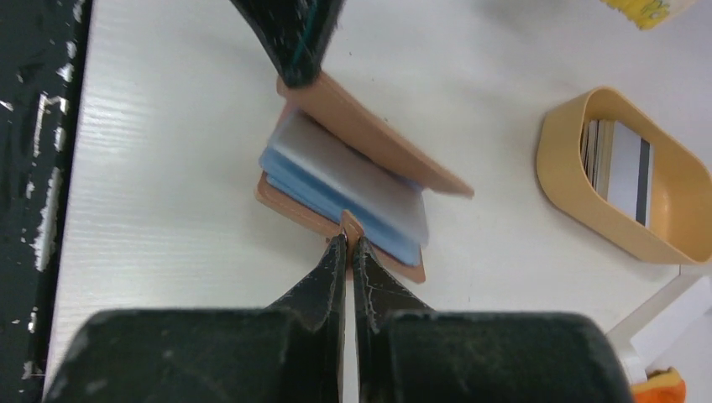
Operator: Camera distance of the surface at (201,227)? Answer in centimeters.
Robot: 19.2 centimeters from the camera.
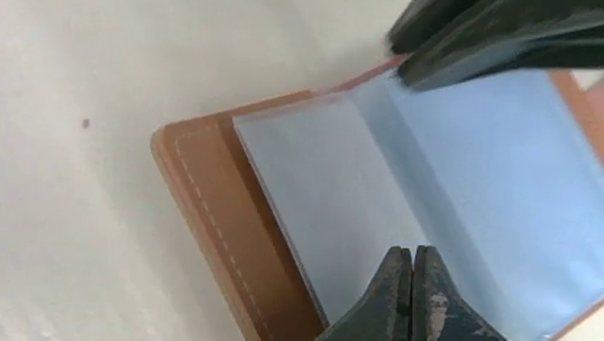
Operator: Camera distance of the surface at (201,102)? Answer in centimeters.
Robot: 18.8 centimeters from the camera.
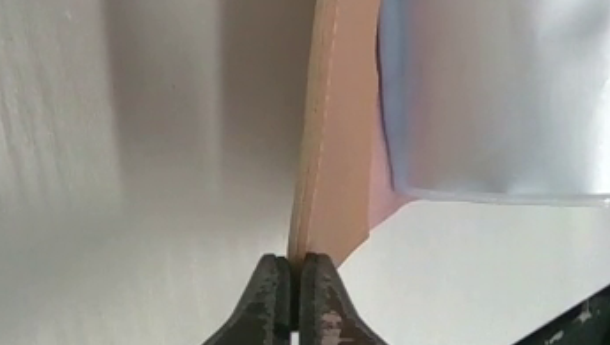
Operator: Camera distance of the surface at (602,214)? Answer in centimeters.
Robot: 28.7 centimeters from the camera.
